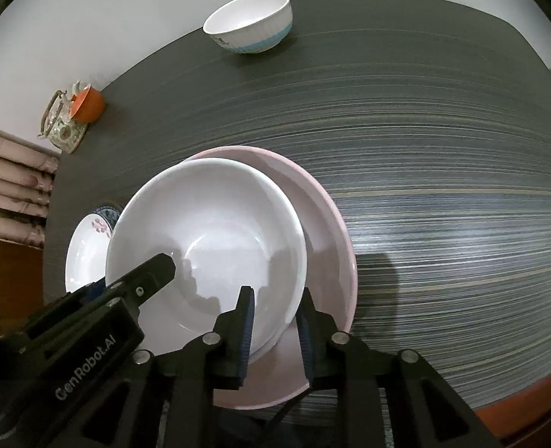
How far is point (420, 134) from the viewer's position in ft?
0.511

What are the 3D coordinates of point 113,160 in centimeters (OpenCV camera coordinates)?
(-24.9, -10.1, 28.7)

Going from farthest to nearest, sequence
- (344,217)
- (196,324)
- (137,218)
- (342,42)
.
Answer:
(342,42), (344,217), (196,324), (137,218)

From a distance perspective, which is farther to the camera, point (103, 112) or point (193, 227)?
point (103, 112)

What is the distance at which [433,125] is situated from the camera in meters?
0.152

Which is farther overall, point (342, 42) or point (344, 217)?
point (342, 42)

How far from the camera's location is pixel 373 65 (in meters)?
0.179

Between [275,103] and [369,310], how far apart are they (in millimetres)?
198

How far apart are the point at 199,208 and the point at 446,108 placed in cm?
22.2

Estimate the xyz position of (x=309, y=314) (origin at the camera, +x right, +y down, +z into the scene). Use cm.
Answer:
(1.3, 3.5, 8.5)

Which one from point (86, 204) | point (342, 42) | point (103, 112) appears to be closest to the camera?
point (342, 42)

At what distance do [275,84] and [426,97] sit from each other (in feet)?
0.494

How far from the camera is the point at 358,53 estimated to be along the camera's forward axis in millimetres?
187

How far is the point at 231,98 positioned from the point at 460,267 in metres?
0.265

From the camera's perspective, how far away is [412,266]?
14.2cm

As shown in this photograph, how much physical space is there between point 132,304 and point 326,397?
153mm

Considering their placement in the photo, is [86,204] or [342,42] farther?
[86,204]

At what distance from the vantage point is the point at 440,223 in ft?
0.460

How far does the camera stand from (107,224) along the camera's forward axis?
0.203 meters

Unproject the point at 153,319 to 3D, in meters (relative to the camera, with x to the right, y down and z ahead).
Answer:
(-0.076, 0.058, 0.121)

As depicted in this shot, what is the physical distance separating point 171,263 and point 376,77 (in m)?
0.234

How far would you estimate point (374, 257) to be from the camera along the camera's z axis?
153 mm

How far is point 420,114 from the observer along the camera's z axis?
157 millimetres
